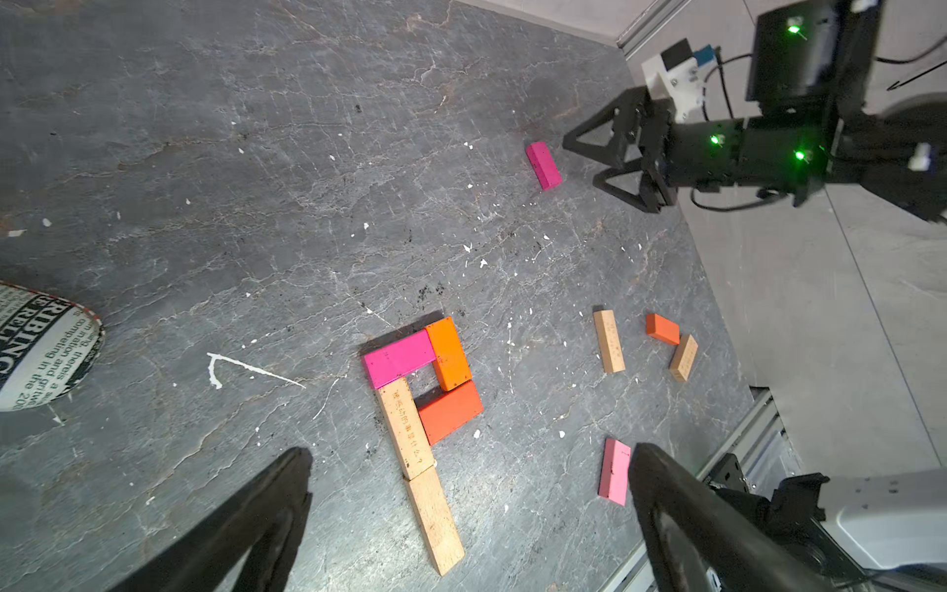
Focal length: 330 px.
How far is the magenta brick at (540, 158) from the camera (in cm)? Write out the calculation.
Real size ~ 6.1 cm
Endpoints: (534, 143), (553, 186)
Apparent size = sqrt((553 - 534)**2 + (186 - 143)**2) = 47 px
Depth = focal length * real size / apparent size = 330 * 6.1 / 47 = 42.8 cm
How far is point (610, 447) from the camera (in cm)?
39.7
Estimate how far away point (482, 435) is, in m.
0.328
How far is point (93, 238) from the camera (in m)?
0.221
